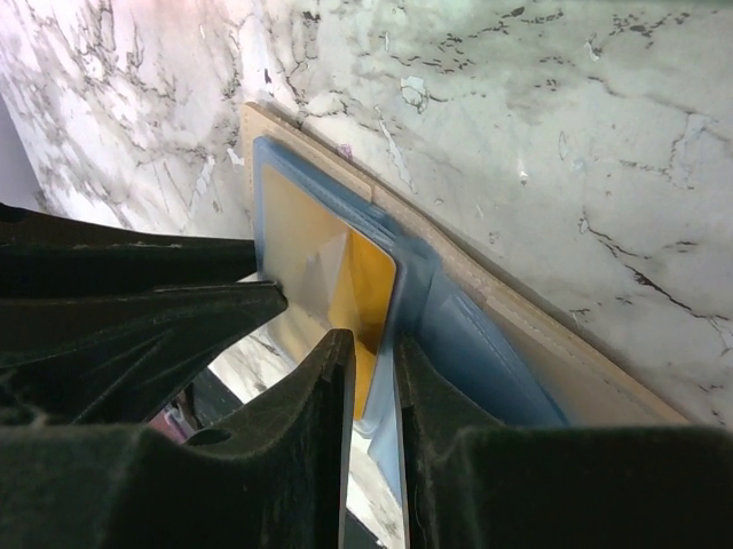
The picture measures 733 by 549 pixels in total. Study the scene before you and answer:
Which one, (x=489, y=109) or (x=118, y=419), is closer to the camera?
(x=489, y=109)

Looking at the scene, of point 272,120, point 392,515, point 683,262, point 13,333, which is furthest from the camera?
point 392,515

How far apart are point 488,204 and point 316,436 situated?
62 millimetres

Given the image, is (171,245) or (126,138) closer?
(171,245)

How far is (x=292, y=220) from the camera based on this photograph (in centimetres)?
16.2

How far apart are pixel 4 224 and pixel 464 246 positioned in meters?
0.127

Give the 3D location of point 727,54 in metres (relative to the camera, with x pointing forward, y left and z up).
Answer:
(0.067, -0.051, 0.031)

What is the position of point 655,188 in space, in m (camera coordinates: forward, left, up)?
(0.082, -0.049, 0.015)

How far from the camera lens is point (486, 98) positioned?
0.100 meters

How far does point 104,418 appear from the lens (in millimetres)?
164

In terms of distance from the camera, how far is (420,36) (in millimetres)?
106

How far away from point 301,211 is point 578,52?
9.4 centimetres

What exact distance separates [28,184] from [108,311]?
1.918 feet

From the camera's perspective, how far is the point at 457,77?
4.04 inches

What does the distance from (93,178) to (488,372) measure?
0.355 m

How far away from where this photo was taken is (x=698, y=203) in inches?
3.04

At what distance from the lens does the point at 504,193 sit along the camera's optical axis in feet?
0.346

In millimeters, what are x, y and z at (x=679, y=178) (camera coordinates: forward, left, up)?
(78, -51, 16)

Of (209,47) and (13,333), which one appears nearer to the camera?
(13,333)

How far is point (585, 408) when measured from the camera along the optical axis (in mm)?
108

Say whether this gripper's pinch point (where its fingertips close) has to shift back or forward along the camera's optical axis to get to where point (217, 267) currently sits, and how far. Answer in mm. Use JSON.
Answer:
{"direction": "forward", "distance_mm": 29}

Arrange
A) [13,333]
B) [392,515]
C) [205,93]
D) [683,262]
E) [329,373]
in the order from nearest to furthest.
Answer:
[683,262], [329,373], [13,333], [205,93], [392,515]

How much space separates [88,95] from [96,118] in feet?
0.044

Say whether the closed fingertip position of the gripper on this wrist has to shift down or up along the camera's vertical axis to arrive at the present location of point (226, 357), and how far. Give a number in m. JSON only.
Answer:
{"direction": "down", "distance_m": 0.031}

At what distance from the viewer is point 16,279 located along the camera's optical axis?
145 mm

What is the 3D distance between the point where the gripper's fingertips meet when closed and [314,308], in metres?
0.030

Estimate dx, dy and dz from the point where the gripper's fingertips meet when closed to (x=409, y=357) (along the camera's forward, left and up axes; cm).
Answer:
(-3.4, -0.8, 0.0)
